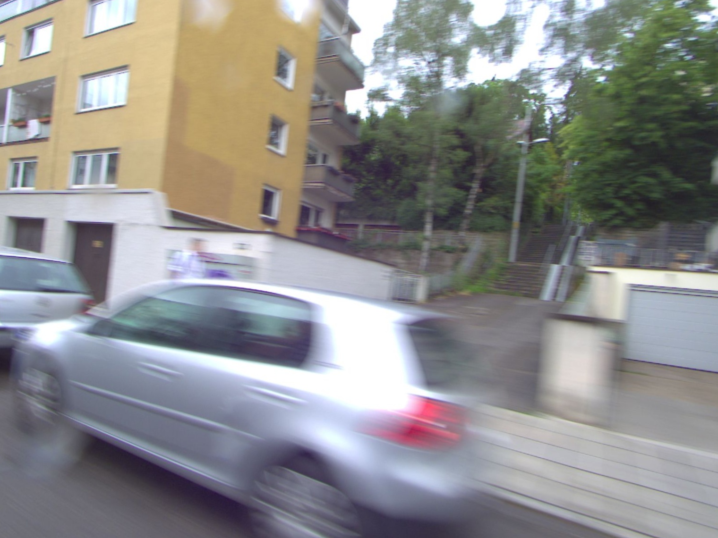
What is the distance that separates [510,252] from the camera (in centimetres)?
2678

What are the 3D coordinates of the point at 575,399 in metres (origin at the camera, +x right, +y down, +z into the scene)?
(2.80, 1.64, 6.25)

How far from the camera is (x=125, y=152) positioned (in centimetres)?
1552

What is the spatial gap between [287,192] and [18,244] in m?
10.5

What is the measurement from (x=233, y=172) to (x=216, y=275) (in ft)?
32.4

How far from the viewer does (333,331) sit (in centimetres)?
265

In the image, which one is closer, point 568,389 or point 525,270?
point 568,389

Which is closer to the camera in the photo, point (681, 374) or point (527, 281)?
point (681, 374)

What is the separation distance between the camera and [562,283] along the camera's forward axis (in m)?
21.0

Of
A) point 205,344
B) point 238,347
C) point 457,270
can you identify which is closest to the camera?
point 205,344

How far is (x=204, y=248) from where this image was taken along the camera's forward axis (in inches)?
371

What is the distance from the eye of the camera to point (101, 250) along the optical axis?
11.4 m

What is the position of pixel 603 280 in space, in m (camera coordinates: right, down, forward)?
(8.03, 0.37, 16.00)

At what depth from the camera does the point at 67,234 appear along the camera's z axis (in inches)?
469

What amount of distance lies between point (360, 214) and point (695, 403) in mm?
25551

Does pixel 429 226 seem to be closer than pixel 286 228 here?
No

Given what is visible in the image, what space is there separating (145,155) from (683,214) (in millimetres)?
25075

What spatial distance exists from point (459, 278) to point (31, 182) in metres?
18.9

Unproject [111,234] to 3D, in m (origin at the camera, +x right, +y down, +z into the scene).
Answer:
(-6.25, -0.83, 11.35)

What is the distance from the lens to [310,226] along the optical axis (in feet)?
75.9

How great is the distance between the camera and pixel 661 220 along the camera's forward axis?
2499 cm

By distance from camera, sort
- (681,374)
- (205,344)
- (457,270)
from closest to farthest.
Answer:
(205,344), (681,374), (457,270)

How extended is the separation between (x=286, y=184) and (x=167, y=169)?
21.2ft
